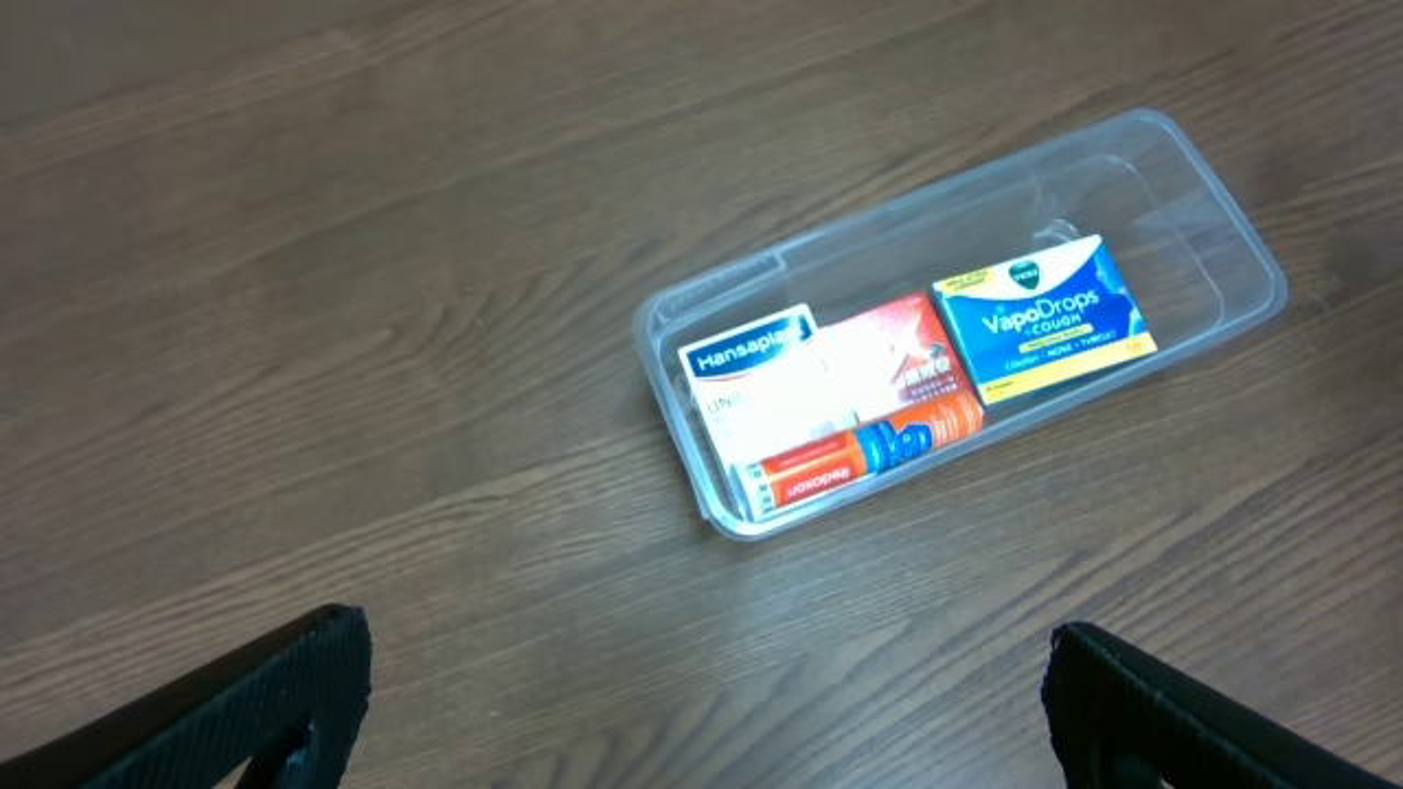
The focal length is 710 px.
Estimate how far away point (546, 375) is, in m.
0.45
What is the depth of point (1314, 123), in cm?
50.2
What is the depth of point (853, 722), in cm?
39.5
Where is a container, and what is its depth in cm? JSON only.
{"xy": [1119, 183], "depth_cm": 43.1}
